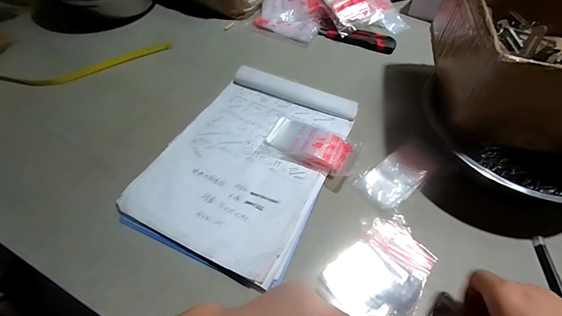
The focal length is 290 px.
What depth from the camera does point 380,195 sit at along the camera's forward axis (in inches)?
15.04

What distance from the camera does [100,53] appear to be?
1.966ft

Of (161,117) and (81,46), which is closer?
(161,117)

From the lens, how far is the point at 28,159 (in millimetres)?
445

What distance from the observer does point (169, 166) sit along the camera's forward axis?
15.60 inches

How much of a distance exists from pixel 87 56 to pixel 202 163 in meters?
0.40

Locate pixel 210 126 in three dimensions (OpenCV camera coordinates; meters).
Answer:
(-0.106, -0.047, 0.441)

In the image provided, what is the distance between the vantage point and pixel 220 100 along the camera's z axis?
1.569 feet

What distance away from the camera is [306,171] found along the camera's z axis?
0.40m

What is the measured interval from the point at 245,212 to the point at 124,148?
8.33 inches

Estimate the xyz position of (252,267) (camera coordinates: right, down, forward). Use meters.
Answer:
(-0.031, 0.118, 0.317)

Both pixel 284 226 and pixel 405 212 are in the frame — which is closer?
pixel 284 226

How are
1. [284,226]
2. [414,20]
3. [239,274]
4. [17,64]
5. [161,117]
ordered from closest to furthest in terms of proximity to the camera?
[239,274]
[284,226]
[161,117]
[17,64]
[414,20]

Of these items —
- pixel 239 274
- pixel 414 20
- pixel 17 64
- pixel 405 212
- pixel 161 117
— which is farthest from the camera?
pixel 414 20

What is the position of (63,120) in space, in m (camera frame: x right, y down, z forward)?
(-0.346, -0.059, 0.468)

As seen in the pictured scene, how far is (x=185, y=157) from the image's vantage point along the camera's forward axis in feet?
1.33

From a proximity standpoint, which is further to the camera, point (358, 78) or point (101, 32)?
point (101, 32)

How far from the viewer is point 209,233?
1.135 ft

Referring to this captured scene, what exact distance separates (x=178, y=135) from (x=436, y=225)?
1.234ft

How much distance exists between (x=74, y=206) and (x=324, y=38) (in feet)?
1.72

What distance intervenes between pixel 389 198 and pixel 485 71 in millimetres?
175

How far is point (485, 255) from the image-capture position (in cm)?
35.4

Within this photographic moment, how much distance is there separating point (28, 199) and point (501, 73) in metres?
0.58
